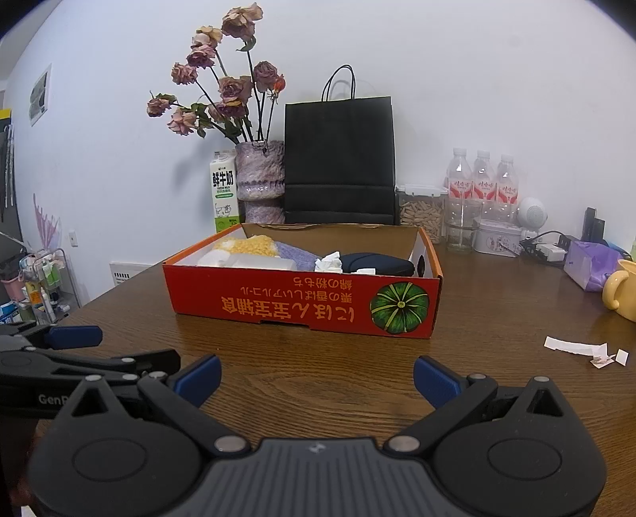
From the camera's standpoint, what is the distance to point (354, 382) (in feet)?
0.817

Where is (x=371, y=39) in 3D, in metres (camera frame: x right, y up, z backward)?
(0.137, 0.637, -0.552)

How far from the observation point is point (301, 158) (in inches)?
25.23

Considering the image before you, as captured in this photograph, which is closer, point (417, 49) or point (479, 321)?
point (479, 321)

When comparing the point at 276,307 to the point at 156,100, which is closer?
the point at 276,307

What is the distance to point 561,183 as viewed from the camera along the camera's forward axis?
54.7 cm

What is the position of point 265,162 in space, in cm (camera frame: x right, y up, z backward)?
(-12.8, 30.2, -66.2)

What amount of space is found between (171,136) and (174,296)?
0.777m

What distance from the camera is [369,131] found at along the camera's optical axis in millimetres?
569

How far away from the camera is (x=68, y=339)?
0.177 metres

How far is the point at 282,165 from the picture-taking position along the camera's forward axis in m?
0.694

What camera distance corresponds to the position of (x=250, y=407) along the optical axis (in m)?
0.224

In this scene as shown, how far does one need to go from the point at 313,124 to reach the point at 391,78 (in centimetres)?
24.7

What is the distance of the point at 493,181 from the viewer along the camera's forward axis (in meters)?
0.590

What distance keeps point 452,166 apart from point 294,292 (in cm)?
54.8

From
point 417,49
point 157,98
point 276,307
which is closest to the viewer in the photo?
point 276,307

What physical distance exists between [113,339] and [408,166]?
2.347 feet

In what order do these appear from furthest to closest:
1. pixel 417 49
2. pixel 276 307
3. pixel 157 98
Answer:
pixel 157 98, pixel 417 49, pixel 276 307

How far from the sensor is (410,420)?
20.4 cm

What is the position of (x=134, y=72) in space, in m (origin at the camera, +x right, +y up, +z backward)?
(-0.713, 0.835, -0.747)

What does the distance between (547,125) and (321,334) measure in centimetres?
76.9

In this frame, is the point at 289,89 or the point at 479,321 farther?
the point at 289,89

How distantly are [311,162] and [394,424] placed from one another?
0.590 metres
